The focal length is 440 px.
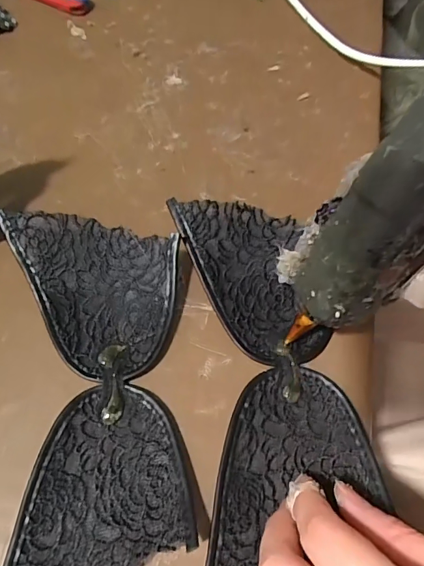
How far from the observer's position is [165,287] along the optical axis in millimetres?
256

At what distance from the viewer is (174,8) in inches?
15.49

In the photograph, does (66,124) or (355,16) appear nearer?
(66,124)

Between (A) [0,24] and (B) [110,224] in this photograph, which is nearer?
(B) [110,224]

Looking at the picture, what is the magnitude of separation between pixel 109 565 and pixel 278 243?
7.72 inches

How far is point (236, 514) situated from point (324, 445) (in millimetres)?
59

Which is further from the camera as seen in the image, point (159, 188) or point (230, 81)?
point (230, 81)

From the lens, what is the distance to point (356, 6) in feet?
1.395

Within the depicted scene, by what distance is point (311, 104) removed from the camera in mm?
351

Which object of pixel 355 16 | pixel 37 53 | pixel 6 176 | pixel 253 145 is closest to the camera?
pixel 6 176

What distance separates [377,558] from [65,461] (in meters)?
0.150

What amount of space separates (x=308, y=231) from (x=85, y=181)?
163 mm

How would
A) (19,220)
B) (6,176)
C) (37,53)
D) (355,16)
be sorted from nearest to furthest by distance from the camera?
1. (19,220)
2. (6,176)
3. (37,53)
4. (355,16)

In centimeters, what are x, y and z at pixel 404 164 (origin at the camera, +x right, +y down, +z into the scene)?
(7.6, -4.6, 18.5)

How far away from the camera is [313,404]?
238 millimetres

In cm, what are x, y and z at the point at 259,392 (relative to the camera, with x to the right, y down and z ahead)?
(2.6, 6.2, 23.8)

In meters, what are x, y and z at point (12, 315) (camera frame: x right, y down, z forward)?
(-0.119, 0.020, 0.251)

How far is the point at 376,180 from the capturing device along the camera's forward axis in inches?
7.58

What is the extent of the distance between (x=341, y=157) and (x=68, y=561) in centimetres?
29.9

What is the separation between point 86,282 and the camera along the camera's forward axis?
10.12 inches

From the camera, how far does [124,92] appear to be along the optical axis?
0.345 metres

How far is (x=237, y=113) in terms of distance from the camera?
13.51 inches

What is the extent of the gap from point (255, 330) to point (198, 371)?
4.2 centimetres
